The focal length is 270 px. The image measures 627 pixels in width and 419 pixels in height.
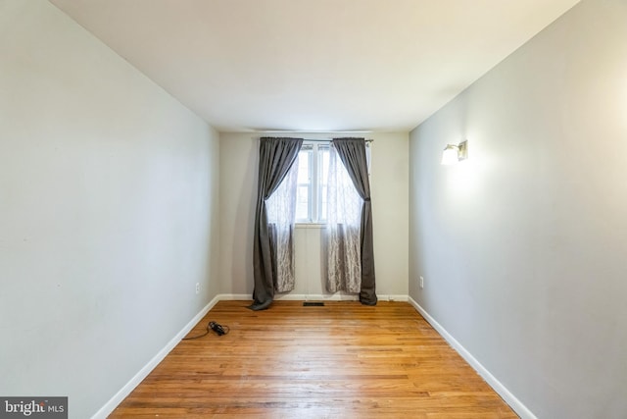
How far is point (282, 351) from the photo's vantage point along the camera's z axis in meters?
2.39

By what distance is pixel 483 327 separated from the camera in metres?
2.04

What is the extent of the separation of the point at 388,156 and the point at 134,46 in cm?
293

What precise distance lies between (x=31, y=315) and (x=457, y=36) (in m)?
2.62

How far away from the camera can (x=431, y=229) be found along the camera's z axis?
2.97 m

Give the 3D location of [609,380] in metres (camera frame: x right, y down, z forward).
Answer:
(1.30, 0.75, 1.17)

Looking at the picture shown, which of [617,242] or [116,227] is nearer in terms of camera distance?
[617,242]

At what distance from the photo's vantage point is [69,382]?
4.60 ft

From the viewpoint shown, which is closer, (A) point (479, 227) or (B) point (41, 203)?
(B) point (41, 203)

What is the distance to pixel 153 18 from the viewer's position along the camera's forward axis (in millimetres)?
1396

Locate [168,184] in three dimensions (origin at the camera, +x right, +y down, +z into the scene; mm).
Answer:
(-1292, -219, 2381)

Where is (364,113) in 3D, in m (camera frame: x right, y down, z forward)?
(0.55, -1.02, 2.84)

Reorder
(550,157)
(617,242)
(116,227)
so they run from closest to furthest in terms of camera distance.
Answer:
(617,242) < (550,157) < (116,227)

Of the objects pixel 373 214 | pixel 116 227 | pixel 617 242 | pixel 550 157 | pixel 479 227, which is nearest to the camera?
pixel 617 242

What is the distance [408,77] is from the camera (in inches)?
80.2

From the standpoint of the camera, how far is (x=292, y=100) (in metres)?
2.48

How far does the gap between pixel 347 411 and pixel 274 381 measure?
0.58 meters

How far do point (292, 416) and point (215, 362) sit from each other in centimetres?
89

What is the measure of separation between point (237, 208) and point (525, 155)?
311cm

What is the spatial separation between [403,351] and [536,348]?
1085 mm

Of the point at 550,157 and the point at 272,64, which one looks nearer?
the point at 550,157

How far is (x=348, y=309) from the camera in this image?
11.1 feet

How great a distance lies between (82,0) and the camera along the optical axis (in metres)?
1.28
